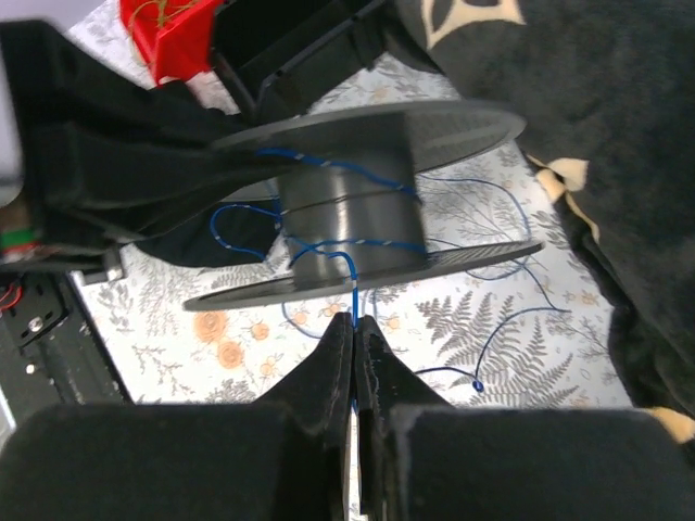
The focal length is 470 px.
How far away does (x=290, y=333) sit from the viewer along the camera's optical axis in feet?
1.549

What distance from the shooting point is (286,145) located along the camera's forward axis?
0.660 ft

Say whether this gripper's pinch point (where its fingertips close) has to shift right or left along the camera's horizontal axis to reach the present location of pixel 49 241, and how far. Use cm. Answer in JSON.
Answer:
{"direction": "left", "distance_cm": 8.3}

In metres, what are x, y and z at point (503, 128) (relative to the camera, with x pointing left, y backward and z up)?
(-0.079, -0.237, 0.067)

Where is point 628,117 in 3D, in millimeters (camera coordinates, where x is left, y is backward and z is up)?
(-177, -291, 90)

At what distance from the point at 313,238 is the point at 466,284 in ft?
0.798

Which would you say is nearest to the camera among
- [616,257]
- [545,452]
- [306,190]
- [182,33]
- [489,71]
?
[545,452]

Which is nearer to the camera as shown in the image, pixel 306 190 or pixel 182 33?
pixel 306 190

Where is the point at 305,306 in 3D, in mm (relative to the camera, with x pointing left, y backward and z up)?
(42, -475, -47)

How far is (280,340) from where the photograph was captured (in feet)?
1.551

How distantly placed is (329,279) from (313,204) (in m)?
0.039

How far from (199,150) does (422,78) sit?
382 millimetres

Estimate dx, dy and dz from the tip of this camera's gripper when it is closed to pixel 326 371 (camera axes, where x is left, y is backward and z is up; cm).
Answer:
(0.7, 5.5, -0.2)

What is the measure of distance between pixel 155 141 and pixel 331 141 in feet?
0.235

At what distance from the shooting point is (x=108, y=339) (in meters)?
0.517

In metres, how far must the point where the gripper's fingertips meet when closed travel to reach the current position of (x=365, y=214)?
0.096

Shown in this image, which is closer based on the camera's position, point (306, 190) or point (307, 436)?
point (307, 436)

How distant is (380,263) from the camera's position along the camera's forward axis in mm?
235

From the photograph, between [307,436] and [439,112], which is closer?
[307,436]

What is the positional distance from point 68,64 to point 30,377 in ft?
1.676

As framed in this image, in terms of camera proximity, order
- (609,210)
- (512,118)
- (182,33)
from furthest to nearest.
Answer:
1. (182,33)
2. (609,210)
3. (512,118)

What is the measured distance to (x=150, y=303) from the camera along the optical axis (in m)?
0.515

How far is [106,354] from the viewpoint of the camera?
0.517 metres

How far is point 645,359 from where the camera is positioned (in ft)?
1.211

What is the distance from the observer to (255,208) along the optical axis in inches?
18.88

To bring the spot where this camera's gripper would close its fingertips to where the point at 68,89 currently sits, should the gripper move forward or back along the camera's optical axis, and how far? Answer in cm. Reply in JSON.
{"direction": "back", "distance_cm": 2.0}

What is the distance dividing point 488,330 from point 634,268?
0.448ft
